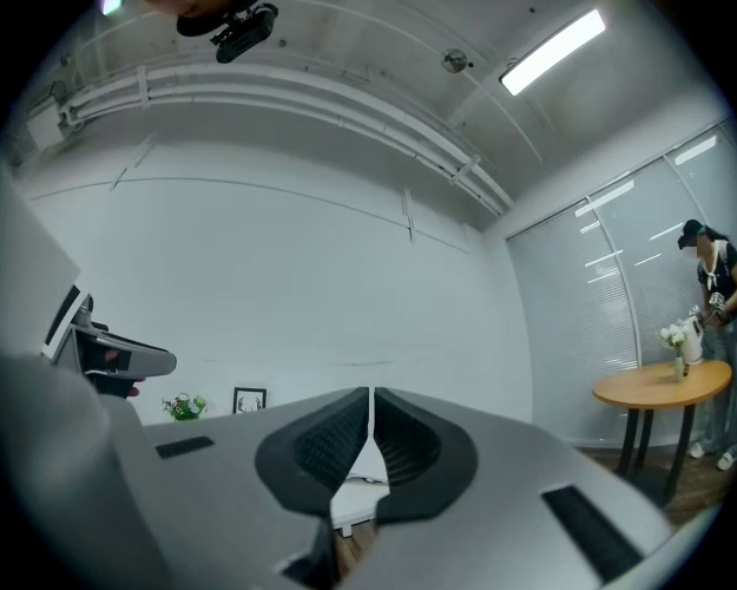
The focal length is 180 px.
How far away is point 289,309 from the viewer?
90.6cm

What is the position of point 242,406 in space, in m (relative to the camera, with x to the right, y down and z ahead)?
(-0.590, 0.517, 0.646)

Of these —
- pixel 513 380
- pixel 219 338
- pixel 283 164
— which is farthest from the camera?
pixel 513 380

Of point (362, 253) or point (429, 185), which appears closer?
point (362, 253)

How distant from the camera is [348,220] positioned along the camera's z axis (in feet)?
4.099

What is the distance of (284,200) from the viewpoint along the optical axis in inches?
42.32

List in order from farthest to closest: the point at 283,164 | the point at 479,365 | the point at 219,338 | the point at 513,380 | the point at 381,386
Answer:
the point at 513,380 → the point at 479,365 → the point at 283,164 → the point at 381,386 → the point at 219,338

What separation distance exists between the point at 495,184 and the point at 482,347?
1789 millimetres

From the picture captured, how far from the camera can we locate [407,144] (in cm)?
127.3

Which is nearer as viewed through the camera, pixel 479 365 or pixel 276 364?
pixel 276 364

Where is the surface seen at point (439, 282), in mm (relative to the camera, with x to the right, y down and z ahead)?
(613, -108, 1481)

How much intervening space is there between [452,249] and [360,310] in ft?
4.174

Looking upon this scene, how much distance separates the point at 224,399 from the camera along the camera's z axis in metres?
0.636

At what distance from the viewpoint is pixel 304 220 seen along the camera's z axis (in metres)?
1.097

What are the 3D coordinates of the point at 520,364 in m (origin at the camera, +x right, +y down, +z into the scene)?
(1.703, 0.767, 1.553)

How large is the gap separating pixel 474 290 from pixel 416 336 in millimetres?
983

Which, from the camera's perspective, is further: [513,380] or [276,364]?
[513,380]

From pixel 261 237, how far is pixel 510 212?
109.09 inches

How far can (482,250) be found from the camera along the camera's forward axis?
2093mm

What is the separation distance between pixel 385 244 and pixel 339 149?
1.196m

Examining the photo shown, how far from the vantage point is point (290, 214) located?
41.97 inches

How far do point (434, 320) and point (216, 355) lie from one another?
1413 millimetres

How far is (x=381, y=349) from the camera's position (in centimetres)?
106.9
